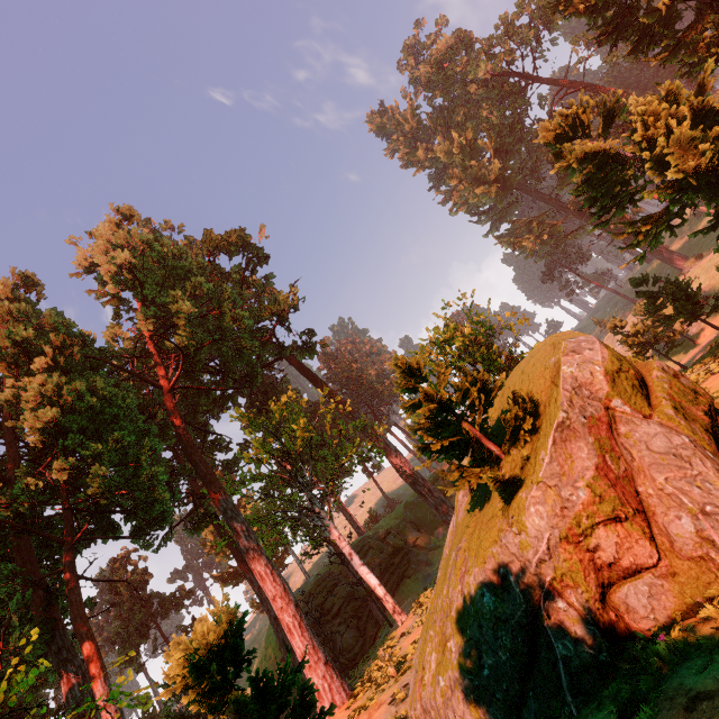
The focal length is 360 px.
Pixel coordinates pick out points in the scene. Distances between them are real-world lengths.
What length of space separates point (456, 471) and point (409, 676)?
7349 mm

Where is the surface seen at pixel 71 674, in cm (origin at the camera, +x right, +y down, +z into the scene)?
(-1081, 1182, 1348)

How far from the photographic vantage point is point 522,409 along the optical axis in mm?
7793

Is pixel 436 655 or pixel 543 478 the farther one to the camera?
pixel 436 655

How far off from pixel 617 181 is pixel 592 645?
19593 millimetres

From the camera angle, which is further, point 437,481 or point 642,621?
point 437,481

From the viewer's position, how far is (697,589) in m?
4.91

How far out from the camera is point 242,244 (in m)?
36.0

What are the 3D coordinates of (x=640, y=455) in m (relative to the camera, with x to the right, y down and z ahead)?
(4.87, 1.66, 6.21)

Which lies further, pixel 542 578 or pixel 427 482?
pixel 427 482

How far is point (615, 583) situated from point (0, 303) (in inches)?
1181

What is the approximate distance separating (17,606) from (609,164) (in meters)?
30.4

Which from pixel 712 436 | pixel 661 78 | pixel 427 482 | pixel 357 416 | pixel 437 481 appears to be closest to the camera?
pixel 712 436

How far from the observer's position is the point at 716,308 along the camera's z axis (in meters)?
21.3

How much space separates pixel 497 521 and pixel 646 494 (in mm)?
2544

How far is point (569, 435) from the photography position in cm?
656

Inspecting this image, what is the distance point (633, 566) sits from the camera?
547 cm

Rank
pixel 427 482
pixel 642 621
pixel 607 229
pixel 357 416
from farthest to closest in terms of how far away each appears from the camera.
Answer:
1. pixel 607 229
2. pixel 357 416
3. pixel 427 482
4. pixel 642 621

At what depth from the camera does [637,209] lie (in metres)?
47.1

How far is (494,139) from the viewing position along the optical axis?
58000 mm

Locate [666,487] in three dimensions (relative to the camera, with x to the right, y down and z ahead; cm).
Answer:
(491, 204, 574)

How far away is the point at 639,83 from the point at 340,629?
314 feet

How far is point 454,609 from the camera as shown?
23.4 ft
